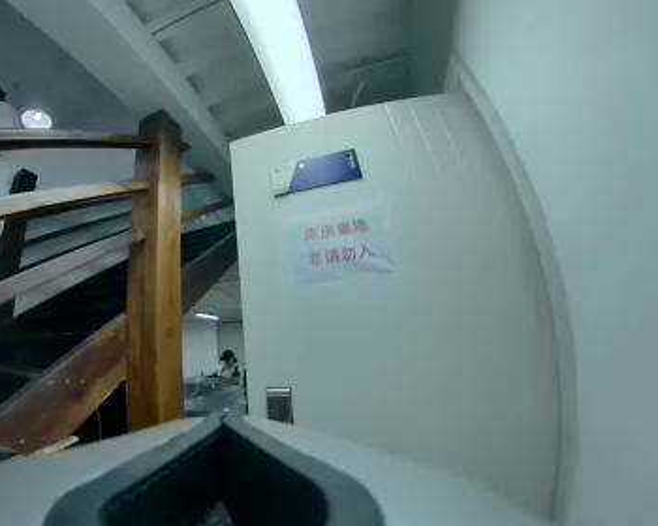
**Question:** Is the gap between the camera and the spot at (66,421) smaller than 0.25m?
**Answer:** no

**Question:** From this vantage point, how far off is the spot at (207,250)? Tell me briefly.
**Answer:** 1.597m.

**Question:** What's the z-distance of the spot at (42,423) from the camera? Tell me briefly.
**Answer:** 0.395m from the camera.

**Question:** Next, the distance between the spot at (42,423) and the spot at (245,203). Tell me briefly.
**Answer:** Just about 0.873m.

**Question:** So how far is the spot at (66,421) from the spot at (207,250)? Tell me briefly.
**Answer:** Around 1.242m, point to point.

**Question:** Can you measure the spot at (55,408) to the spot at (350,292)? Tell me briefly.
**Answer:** approx 0.858m

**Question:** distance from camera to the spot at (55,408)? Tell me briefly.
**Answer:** Somewhere near 0.445m.

